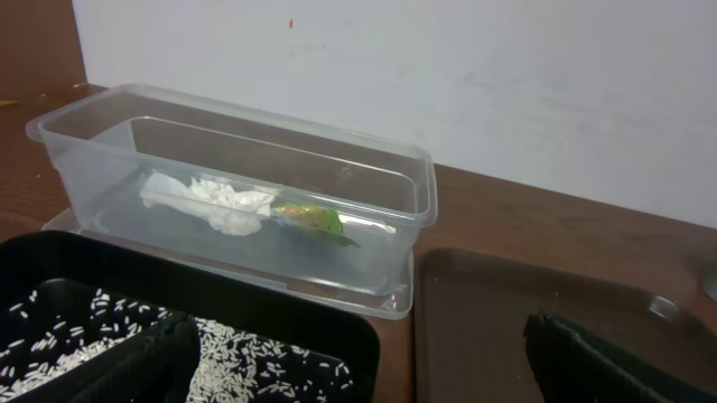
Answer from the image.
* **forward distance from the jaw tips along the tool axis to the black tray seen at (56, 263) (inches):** 6.2
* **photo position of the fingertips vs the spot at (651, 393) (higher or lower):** higher
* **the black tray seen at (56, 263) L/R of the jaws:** left
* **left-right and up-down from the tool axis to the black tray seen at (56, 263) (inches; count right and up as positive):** -9.3, -3.7
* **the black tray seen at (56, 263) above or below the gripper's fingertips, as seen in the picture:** above
